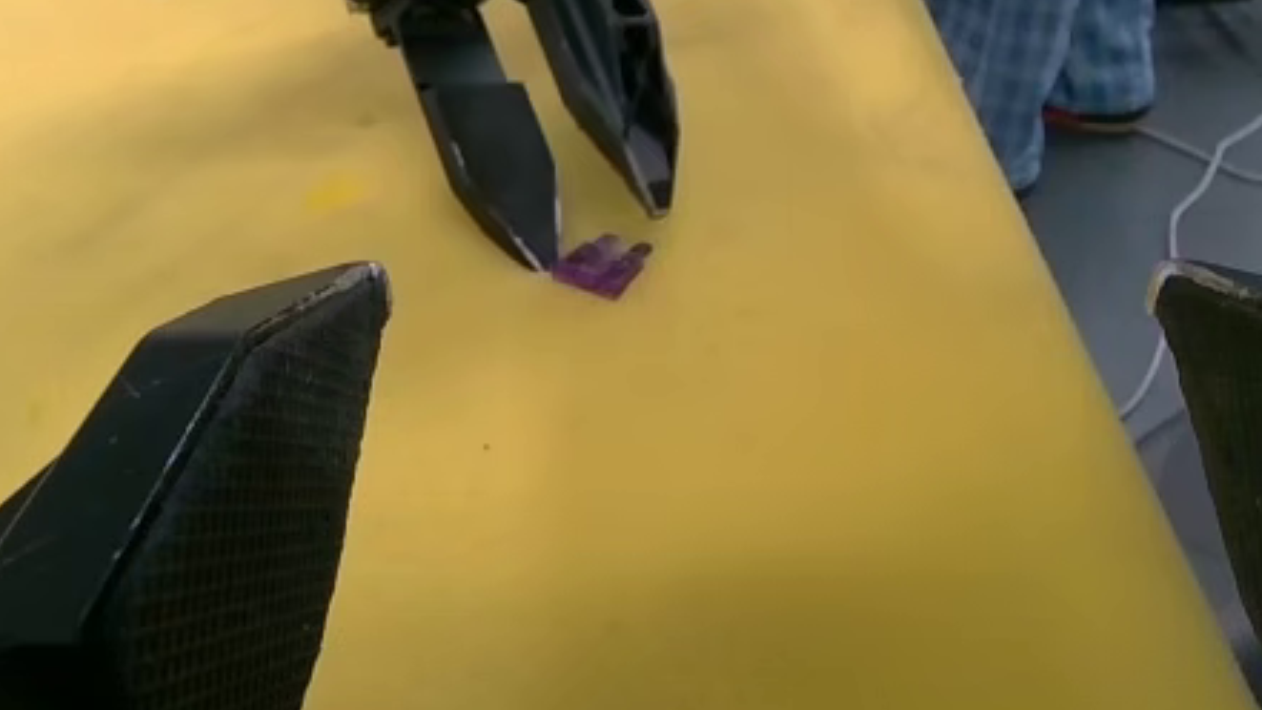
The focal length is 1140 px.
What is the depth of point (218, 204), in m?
0.295
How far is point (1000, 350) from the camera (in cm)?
23.3
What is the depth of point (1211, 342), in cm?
9.3
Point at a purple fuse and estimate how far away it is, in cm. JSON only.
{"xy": [599, 264], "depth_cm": 26.0}
